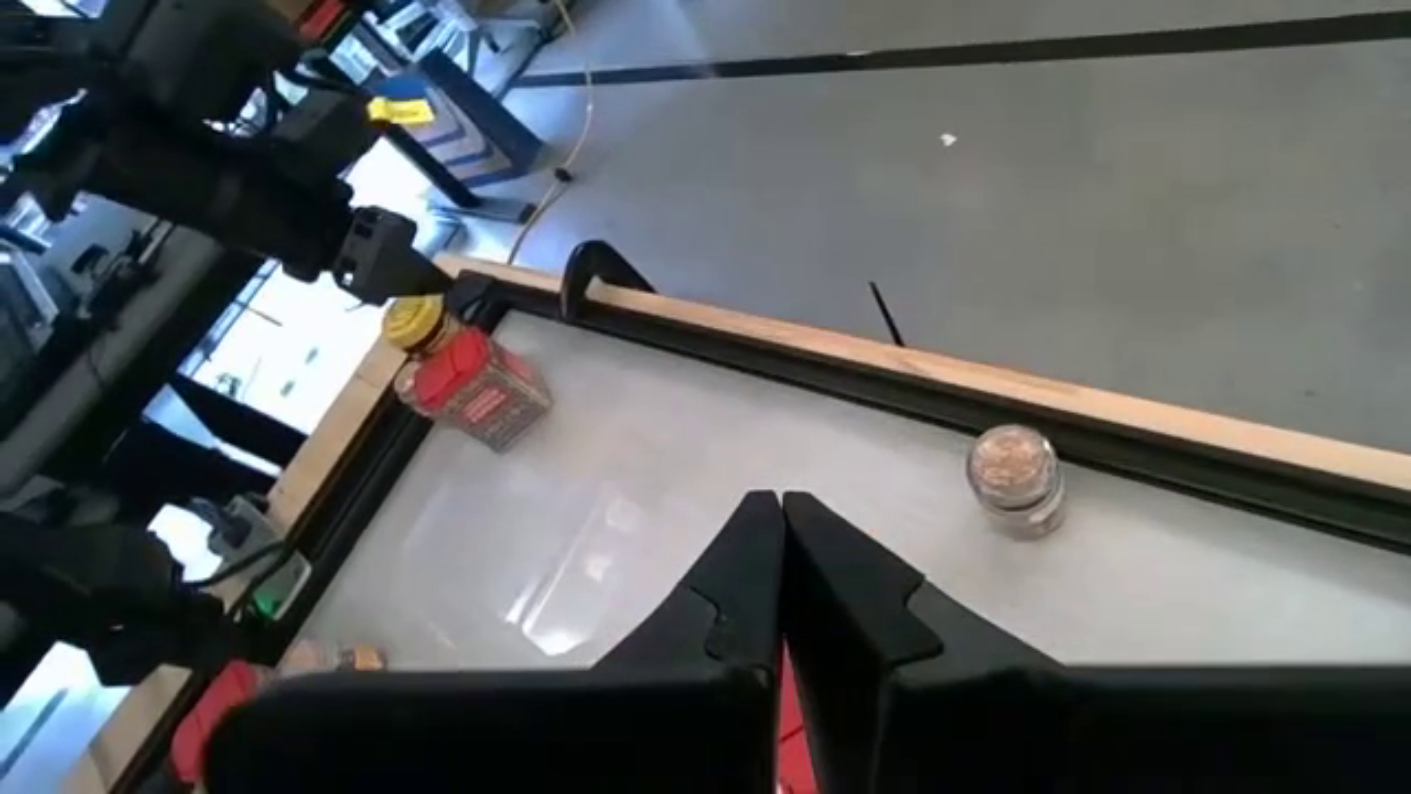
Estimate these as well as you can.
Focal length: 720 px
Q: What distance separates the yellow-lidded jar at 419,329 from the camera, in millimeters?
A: 524 mm
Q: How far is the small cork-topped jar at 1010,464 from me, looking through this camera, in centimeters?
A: 32.1 cm
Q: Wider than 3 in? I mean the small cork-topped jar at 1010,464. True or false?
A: false
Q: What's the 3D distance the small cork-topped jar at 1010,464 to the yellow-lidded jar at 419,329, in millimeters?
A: 411 mm
